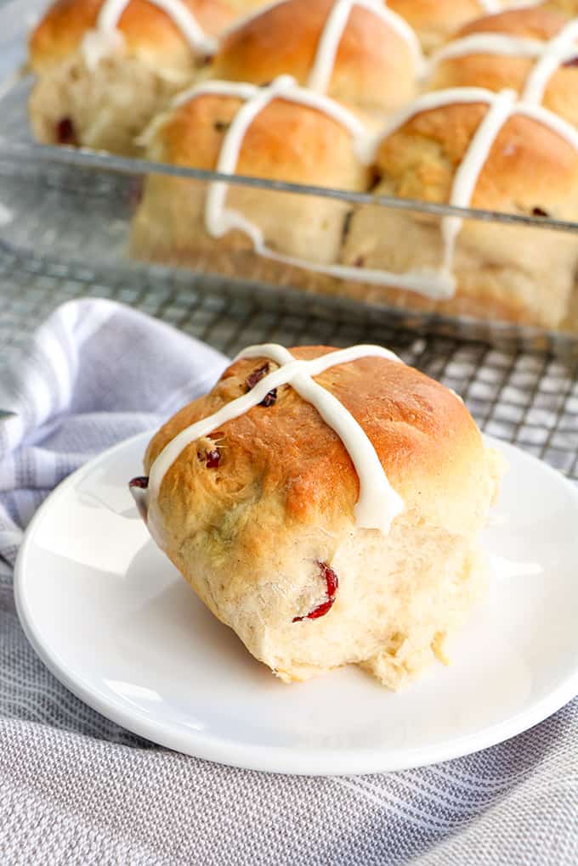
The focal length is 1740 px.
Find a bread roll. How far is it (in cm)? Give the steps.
Location: (311, 520)
Opposite edges: (152, 440), (483, 586)
Span in pixels = sqrt((483 - 152)^2 + (586 - 440)^2) = 362 px
Physical span: about 8.0 cm
Depth = focal length * physical span / span in pixels = 1740 * 8.0 / 362 = 38.5 cm
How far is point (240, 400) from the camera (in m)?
0.40
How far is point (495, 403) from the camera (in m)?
0.55
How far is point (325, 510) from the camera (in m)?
0.37
